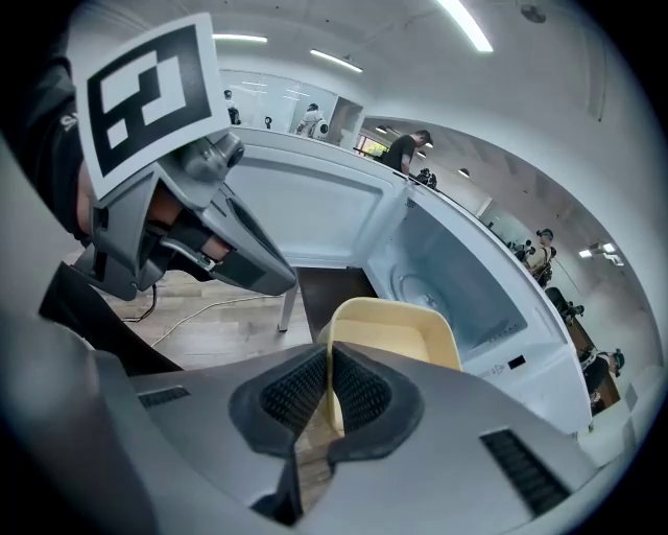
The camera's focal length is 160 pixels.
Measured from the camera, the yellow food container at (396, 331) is 152 mm away.
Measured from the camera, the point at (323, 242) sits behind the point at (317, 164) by 128 mm.
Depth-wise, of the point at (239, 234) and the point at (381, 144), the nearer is the point at (239, 234).
